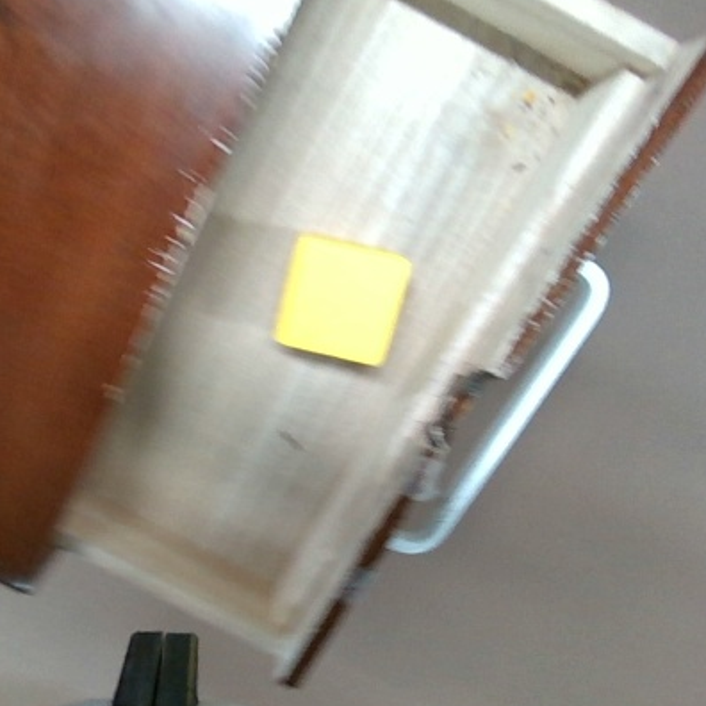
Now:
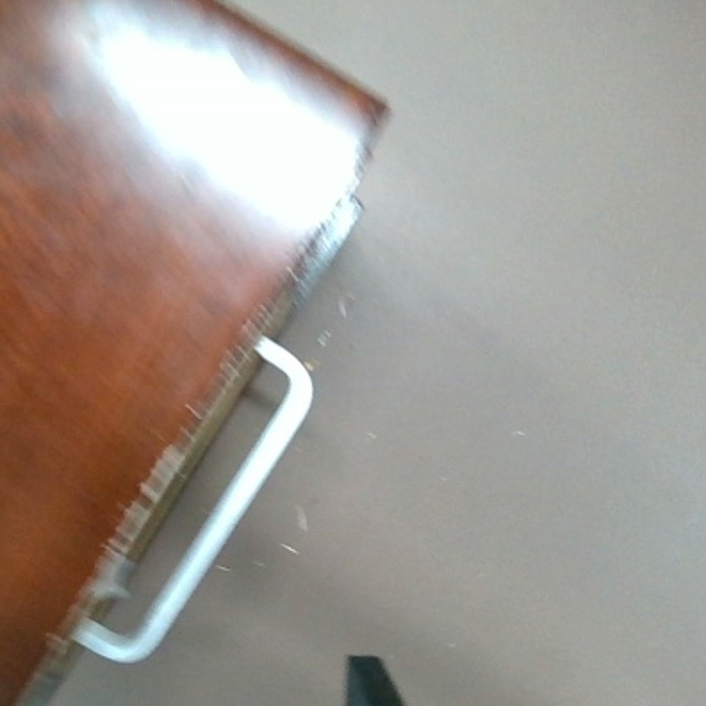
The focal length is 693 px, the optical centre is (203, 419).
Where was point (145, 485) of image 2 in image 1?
[180, 228]
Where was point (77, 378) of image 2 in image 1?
[106, 128]
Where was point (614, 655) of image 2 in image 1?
[667, 425]
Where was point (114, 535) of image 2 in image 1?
[156, 281]
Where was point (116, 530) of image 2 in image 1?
[157, 276]
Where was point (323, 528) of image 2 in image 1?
hidden
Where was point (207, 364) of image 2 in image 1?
[229, 95]
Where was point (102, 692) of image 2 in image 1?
hidden
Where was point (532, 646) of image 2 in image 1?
[583, 423]
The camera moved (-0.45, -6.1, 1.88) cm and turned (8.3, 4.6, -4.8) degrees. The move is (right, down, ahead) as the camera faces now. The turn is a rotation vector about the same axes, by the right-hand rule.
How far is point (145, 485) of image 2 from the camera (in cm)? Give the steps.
Match in image 1: (180, 228)
Lens distortion: small
Without the rotation = (180, 228) rotated by (-8.3, -4.6, 4.8) degrees = (137, 328)
Parallax in y = 328 − 485 = -157 px
Pixels from centre = 328 − 419 = -91 px
Depth = (focal length × move down − pixels from centre × move ahead) ÷ parallax = (693 × (-6.1) − (-91) × 1.88) ÷ (-157) = (-4227.3 − (-171.08)) ÷ (-157) = -4056.22 ÷ (-157) = 25.8 cm
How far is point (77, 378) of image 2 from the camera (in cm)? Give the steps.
Match in image 1: (106, 128)
Lens distortion: small
Without the rotation = (106, 128) rotated by (-8.3, -4.6, 4.8) degrees = (75, 228)
Parallax in y = 228 − 378 = -150 px
Pixels from centre = 228 − 419 = -191 px
Depth = (focal length × move down − pixels from centre × move ahead) ÷ parallax = (693 × (-6.1) − (-191) × 1.88) ÷ (-150) = (-4227.3 − (-359.08)) ÷ (-150) = -3868.22 ÷ (-150) = 25.8 cm
